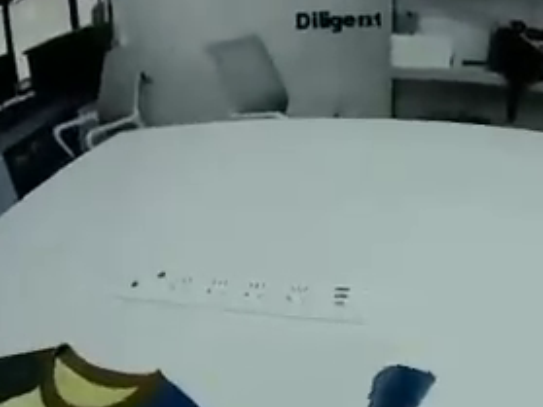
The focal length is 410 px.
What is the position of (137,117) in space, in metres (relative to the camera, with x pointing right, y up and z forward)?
(-0.653, 0.419, 1.877)

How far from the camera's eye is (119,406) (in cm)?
28.4

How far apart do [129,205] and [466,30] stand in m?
1.97

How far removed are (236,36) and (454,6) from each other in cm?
131.6

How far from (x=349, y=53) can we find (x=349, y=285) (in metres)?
2.26

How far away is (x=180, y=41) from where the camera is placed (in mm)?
2385

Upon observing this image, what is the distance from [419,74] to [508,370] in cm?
170.8

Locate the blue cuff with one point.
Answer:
[394, 406]

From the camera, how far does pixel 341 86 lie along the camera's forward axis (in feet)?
8.08

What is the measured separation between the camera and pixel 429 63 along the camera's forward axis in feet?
5.67

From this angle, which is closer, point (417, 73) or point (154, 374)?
point (154, 374)

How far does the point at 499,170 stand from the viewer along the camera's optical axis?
0.59 m

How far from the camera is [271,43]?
2461 millimetres

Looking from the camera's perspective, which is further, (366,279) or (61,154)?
(61,154)

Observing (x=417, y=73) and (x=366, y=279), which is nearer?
(x=366, y=279)

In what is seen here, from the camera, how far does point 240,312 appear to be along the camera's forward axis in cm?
37.2

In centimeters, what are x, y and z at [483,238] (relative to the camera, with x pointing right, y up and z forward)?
(24.2, -3.6, 42.5)

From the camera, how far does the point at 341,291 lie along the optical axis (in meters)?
0.38
